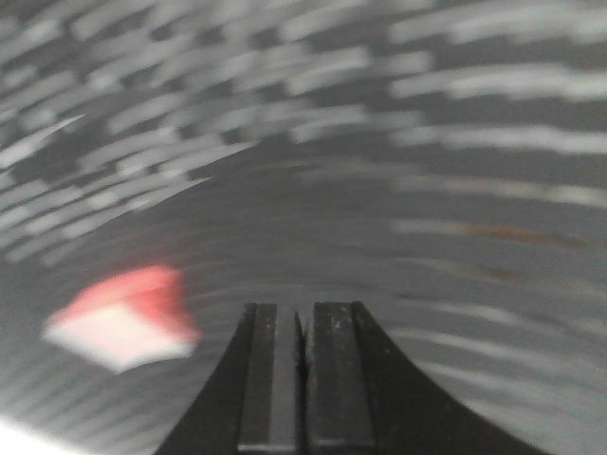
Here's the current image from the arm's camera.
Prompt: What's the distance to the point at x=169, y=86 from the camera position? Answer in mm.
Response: 161 mm

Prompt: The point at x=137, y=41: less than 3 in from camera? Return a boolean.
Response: false

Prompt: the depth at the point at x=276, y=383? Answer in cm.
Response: 8.0 cm

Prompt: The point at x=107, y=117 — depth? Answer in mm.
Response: 176 mm

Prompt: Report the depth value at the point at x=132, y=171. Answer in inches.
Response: 7.2 in

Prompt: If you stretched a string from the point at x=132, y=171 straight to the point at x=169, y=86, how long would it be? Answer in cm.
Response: 4.1 cm

